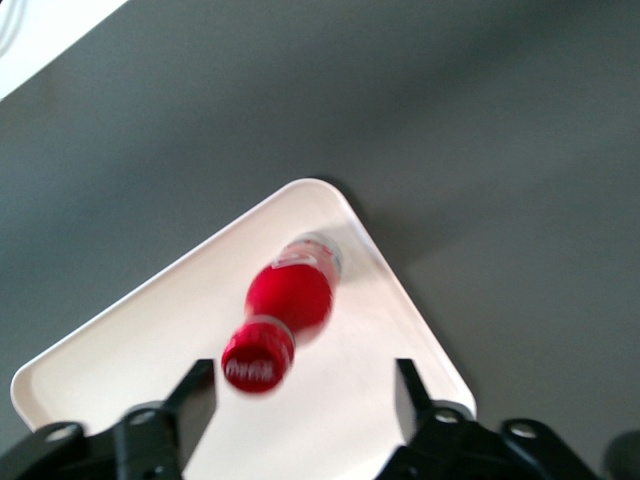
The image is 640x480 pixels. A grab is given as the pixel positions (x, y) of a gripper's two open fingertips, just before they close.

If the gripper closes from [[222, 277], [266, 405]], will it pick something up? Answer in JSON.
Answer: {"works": true}

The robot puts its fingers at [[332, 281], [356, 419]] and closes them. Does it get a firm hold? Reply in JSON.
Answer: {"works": false, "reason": "misses"}

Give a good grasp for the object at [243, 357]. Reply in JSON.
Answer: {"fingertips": [[223, 311], [315, 362]]}

